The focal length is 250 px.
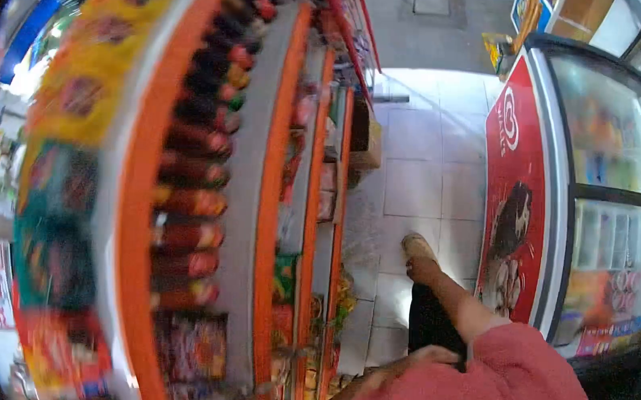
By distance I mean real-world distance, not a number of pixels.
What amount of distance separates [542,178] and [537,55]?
374mm

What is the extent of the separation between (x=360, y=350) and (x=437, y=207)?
85.7cm

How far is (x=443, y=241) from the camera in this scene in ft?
3.698

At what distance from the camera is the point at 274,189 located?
0.432 meters

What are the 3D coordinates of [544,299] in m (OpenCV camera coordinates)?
(0.524, 0.235, 0.363)

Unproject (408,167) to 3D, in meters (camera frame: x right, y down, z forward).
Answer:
(0.460, -0.175, 1.238)

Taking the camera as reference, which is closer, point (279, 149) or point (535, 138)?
point (279, 149)

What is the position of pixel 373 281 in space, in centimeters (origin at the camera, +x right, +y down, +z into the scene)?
(25.8, 39.7, 114.0)

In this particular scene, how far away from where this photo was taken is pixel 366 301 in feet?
3.689

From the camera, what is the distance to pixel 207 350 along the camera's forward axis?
0.364 m

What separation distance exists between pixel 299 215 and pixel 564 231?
25.52 inches

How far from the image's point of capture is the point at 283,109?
1.458 feet

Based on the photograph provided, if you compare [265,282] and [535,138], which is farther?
[535,138]

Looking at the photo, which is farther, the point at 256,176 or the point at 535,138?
the point at 535,138

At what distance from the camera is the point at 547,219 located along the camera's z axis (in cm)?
41.5

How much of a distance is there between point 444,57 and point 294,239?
177.5 cm

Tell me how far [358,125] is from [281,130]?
56.2 centimetres

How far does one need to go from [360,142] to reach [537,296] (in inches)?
31.81

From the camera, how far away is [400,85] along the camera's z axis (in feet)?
4.222

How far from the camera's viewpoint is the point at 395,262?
1.183 metres

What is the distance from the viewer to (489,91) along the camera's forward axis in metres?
1.131
